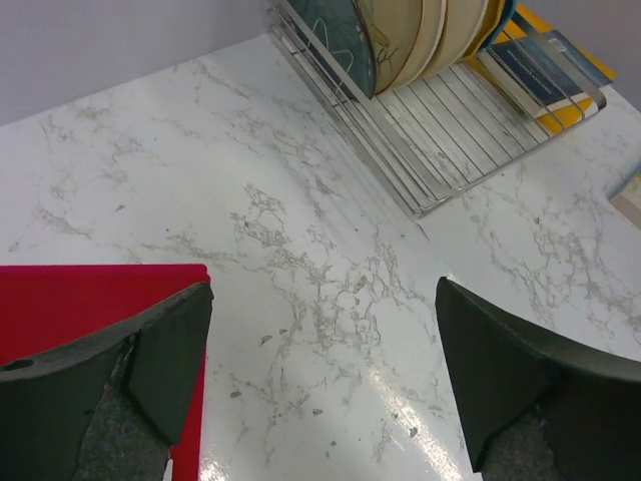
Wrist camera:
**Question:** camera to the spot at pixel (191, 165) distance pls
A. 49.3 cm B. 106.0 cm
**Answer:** A. 49.3 cm

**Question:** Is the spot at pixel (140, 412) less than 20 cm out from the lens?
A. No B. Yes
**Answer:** B. Yes

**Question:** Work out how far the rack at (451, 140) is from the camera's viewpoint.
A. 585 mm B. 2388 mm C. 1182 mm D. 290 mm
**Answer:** A. 585 mm

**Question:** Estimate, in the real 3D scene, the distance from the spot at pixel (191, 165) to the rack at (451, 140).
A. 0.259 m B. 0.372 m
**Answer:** B. 0.372 m

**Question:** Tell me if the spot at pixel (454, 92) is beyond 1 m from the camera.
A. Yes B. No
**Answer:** B. No

